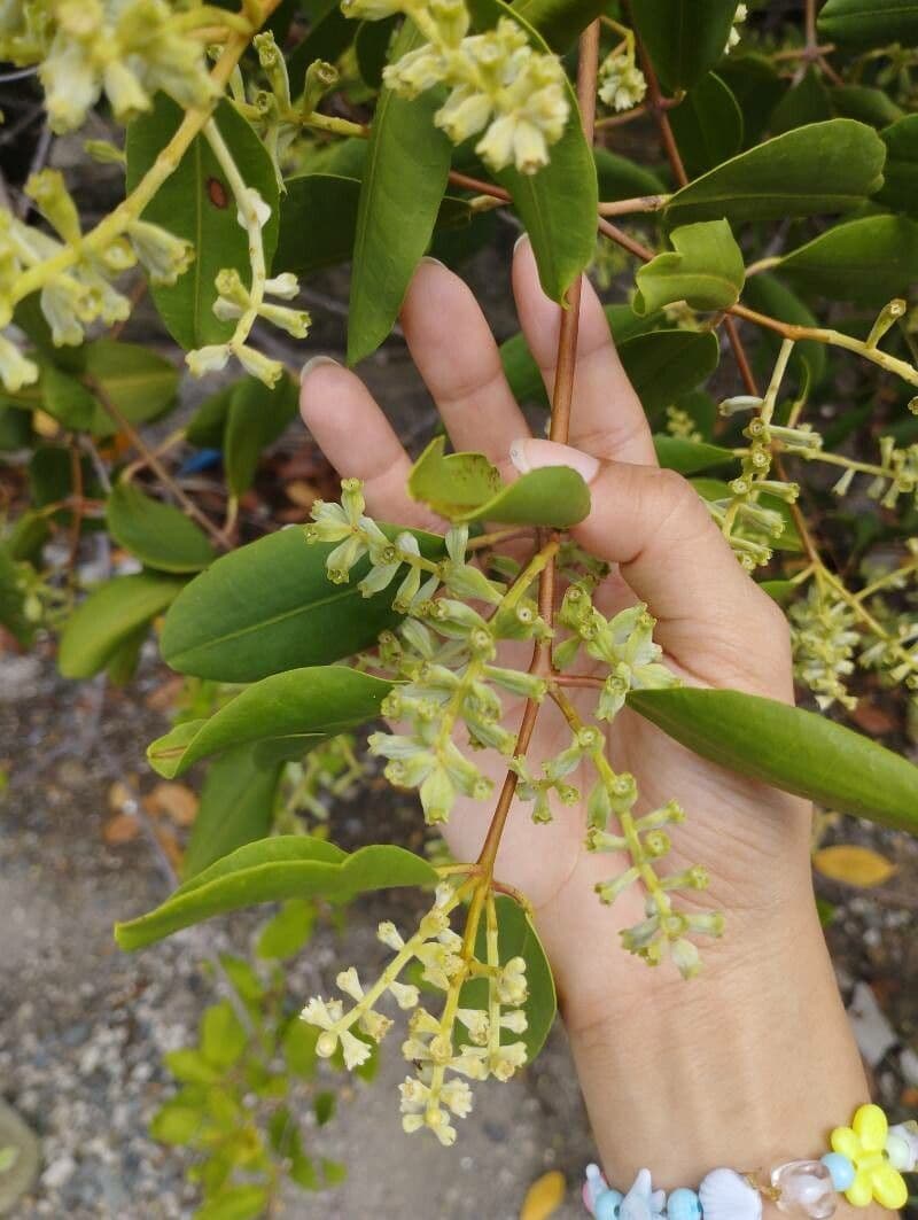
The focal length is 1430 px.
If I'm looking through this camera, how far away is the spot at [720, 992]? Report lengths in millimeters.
435 mm.

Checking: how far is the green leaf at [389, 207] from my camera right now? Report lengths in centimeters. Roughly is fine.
31 cm.

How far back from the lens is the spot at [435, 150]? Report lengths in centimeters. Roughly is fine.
30 cm.

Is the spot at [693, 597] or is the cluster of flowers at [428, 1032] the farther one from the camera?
The spot at [693, 597].

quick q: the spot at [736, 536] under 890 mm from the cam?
Yes.

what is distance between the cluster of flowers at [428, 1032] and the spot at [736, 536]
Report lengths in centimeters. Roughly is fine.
15 cm.

